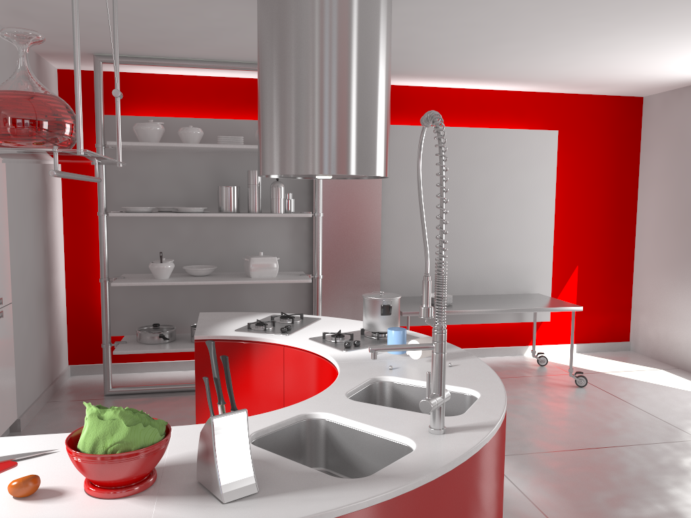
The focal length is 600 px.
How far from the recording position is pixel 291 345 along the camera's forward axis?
2.78m

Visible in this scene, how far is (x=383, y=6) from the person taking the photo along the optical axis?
8.92ft

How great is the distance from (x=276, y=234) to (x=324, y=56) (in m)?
2.68

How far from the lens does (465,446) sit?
161cm

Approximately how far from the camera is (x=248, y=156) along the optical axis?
16.5 feet

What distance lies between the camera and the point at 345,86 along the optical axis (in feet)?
8.60

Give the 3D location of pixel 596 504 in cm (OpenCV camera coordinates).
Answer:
(129, 126, 306)

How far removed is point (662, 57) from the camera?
4.39 m

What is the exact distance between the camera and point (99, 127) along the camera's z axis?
14.6ft

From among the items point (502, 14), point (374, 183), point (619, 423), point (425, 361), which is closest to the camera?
point (425, 361)

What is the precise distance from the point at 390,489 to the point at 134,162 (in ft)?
13.6

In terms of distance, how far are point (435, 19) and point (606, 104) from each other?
3190mm

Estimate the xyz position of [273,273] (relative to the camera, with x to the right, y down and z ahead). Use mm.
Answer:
(-570, 115, 4749)

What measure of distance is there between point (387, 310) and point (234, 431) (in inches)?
60.0

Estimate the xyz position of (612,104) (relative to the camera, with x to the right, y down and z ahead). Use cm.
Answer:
(266, -154, 596)

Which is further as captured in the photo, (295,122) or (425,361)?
(295,122)

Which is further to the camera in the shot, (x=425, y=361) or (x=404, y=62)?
(x=404, y=62)

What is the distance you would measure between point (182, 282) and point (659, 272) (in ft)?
14.7

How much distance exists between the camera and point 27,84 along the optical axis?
127 centimetres

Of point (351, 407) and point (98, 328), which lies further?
point (98, 328)

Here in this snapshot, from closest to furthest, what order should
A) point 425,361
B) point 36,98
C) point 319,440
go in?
point 36,98 < point 319,440 < point 425,361

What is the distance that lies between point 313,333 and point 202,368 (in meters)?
0.57

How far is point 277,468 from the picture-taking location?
1.47 metres
